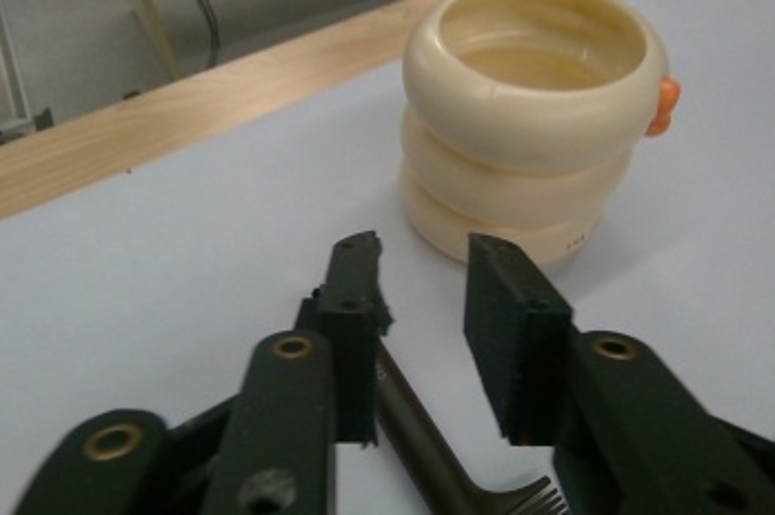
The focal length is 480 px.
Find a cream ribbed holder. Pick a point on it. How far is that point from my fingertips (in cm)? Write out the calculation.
Where the fingertips would meet: at (416, 275), depth ≈ 11.2 cm
Cream ribbed holder: at (489, 160), depth ≈ 18.2 cm
Ahead = object depth − fingertip depth = 18.2 − 11.2 = 7.0 cm
Right of the fingertips ≈ 3.4 cm
Down from the fingertips ≈ -4.2 cm
Straight-line distance = √(ahead² + right² + down²) = √(7.0² + 3.4² + (-4.2)²) = 8.8 cm
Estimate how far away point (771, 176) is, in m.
0.271
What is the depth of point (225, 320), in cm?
22.9
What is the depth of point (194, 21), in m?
1.659
